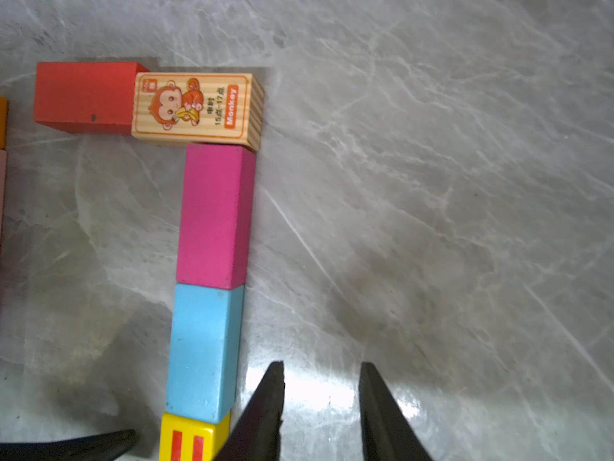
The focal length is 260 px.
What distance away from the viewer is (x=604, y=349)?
3.91 inches

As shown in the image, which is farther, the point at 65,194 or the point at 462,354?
the point at 65,194

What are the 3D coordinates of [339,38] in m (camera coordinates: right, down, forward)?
(0.016, -0.086, 0.123)

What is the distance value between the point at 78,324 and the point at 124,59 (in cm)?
14.2

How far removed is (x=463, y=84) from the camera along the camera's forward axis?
0.365 ft

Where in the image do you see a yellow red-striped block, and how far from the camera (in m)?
(191, 441), 0.124 m

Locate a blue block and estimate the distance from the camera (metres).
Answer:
[205,351], 0.123 metres

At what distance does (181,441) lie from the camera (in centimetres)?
12.5

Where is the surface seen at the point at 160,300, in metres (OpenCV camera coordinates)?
(-0.078, 0.035, 0.144)

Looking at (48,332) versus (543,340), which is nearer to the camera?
(543,340)

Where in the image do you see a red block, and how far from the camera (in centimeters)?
(84, 97), 13.8 centimeters

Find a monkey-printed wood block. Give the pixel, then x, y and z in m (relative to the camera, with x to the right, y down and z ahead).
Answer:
[195,108], at (-0.052, -0.053, 0.124)

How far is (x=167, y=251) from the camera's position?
0.143 metres

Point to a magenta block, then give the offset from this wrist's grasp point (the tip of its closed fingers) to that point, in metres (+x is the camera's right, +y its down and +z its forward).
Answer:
(215, 216), offset (-0.048, -0.057, 0.026)

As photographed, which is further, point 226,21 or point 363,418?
point 226,21

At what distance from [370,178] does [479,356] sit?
0.088m

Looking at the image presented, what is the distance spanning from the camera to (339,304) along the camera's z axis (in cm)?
12.3

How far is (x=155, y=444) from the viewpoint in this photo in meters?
0.145

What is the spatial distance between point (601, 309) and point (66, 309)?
26.6cm

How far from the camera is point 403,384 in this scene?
11.7cm

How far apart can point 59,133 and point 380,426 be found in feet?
0.695

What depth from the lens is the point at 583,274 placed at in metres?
0.101
